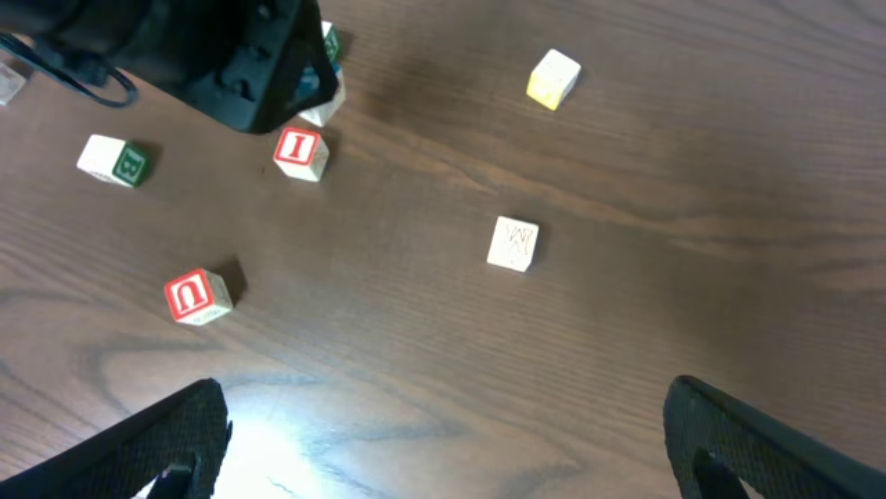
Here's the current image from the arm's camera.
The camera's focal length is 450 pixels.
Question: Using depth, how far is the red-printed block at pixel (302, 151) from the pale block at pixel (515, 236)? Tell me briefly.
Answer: Somewhere around 6.9 inches.

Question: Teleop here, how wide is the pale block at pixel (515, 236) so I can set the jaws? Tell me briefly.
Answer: The pale block at pixel (515, 236): about 1.2 inches.

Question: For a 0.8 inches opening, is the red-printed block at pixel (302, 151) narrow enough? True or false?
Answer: False

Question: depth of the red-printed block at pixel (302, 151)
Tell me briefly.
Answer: 13.7 inches.

